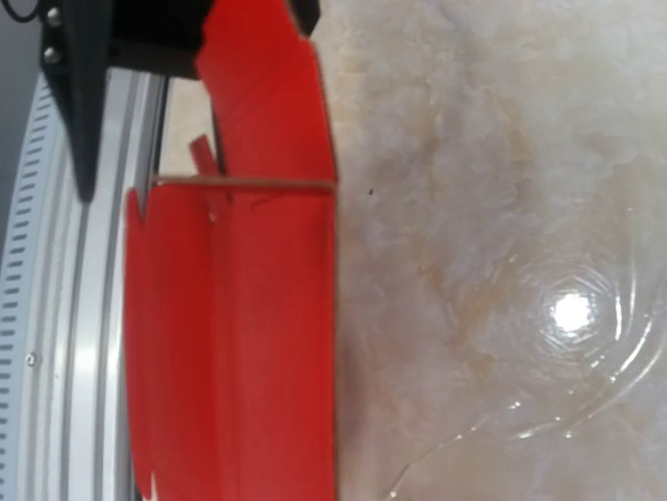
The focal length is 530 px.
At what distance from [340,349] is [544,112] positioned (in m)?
0.182

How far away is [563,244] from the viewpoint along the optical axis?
272 mm

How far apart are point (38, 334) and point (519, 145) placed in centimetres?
35.0

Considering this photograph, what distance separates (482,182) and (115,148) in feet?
0.883

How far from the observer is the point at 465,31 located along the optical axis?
0.325 m

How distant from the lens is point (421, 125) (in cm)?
31.6

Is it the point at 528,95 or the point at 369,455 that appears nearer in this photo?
the point at 369,455

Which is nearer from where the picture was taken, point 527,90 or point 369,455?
point 369,455

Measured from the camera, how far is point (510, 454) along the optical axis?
0.824 feet

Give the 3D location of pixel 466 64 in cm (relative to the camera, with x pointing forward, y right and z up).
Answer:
(31.8, 8.7, 11.7)

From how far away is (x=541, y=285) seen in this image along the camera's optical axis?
0.270 m

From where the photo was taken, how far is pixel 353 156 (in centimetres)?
32.3

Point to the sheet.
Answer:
(241, 346)

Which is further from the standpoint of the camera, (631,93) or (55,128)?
(55,128)

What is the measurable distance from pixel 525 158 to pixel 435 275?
0.281 ft

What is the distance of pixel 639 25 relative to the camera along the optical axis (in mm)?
291

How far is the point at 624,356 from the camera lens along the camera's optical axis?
0.810 feet

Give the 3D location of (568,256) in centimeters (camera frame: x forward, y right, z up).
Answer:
(26.9, 12.8, -0.3)
